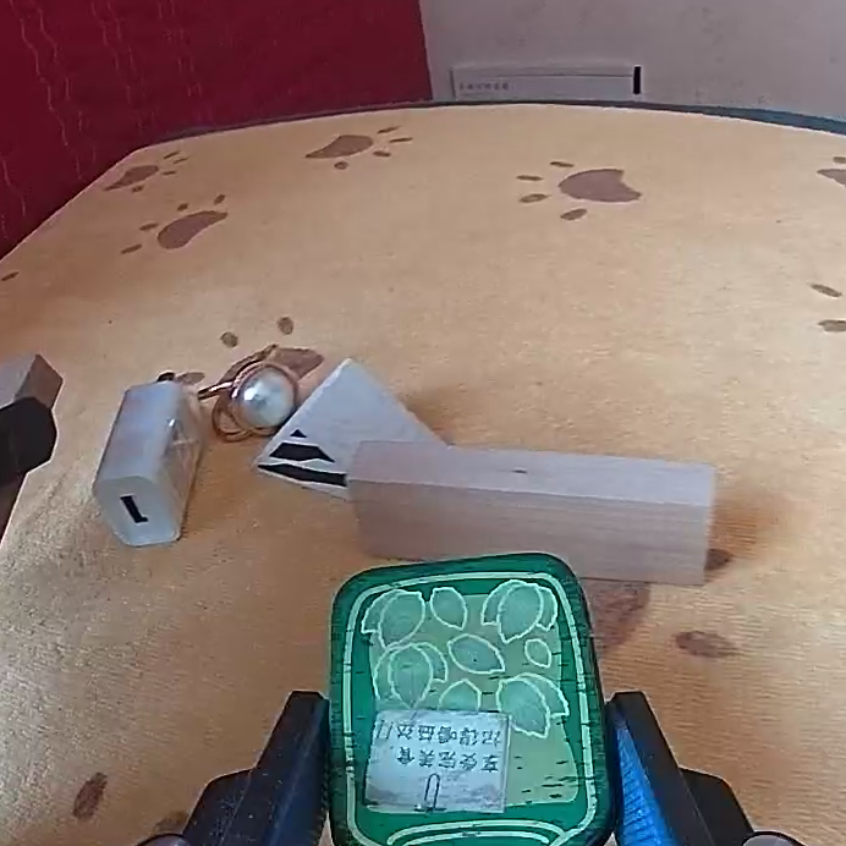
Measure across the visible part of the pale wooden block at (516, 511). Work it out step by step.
True size: about 8.9 cm
Edges: (349, 499), (710, 525)
Size in the image = sqrt((710 - 349)^2 + (525 - 499)^2) = 362 px
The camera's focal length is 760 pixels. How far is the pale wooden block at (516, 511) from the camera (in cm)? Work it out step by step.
Depth = focal length * true size / size in the image = 760 * 8.9 / 362 = 18.7 cm
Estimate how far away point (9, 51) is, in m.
0.388
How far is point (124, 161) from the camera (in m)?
0.498
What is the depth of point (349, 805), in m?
0.103
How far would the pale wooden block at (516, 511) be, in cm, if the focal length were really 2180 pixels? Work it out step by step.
Depth = focal length * true size / size in the image = 2180 * 8.9 / 362 = 53.6 cm
